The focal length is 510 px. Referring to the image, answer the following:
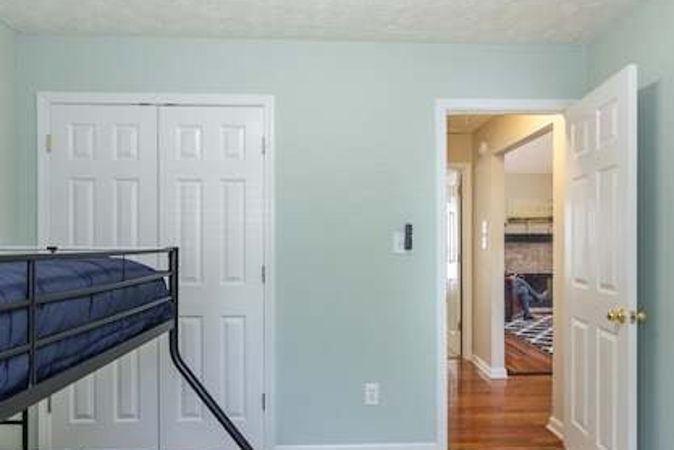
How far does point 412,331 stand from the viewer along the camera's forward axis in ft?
9.46

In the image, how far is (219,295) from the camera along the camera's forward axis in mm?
2918

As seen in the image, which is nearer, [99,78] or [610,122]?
[610,122]

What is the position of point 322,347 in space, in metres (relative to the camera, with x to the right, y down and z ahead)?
(-0.08, 0.70, 2.89)

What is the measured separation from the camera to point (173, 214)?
116 inches

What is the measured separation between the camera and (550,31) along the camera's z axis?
2748mm

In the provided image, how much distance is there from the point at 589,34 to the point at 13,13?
2.96 m

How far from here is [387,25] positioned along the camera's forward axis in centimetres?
272

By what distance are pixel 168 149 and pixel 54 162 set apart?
24.8 inches

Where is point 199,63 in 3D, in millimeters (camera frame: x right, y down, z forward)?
(-745, -878, 2971)

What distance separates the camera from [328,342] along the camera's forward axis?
2886 mm

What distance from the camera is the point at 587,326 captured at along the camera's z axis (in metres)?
2.50

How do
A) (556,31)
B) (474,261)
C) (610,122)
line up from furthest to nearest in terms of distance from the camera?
(474,261)
(556,31)
(610,122)

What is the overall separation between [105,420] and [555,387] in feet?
8.97

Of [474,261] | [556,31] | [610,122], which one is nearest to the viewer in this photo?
[610,122]

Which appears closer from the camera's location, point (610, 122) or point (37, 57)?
point (610, 122)

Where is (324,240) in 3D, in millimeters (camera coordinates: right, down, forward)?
(-65, 92, 2907)

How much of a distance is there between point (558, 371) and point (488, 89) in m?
1.82

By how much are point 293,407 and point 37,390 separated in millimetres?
1815

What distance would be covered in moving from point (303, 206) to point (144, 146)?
3.05ft

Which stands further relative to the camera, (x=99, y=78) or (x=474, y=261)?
(x=474, y=261)

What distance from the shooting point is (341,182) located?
9.57ft

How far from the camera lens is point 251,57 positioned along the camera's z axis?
2.97 m
